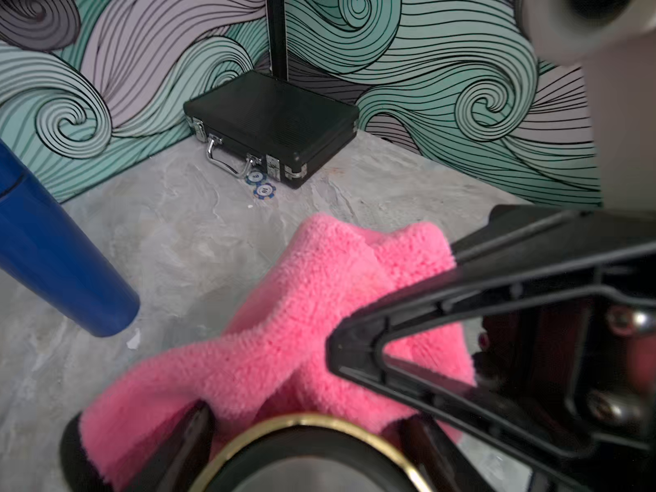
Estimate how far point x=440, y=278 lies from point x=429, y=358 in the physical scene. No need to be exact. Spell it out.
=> twenty-two millimetres
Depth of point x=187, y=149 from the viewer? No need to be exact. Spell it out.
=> five hundred fifty-six millimetres
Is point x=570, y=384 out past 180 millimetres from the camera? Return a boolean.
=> false
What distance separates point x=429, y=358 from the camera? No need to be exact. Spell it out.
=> eighty millimetres
